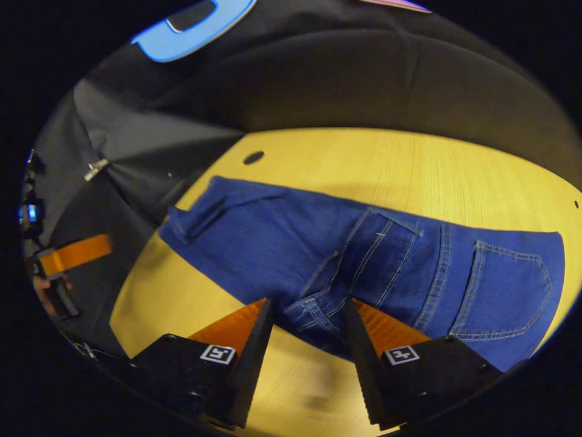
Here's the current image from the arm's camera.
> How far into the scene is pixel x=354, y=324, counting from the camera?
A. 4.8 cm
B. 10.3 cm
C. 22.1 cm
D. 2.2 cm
B.
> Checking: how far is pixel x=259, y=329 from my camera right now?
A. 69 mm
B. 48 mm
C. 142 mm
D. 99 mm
D.
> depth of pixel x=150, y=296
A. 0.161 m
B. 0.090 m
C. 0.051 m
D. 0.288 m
D.
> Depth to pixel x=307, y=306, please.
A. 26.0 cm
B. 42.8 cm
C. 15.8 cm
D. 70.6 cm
C.
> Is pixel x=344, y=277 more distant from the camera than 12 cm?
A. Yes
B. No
A.
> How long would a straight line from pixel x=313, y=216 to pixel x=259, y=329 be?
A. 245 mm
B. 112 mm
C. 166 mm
C.
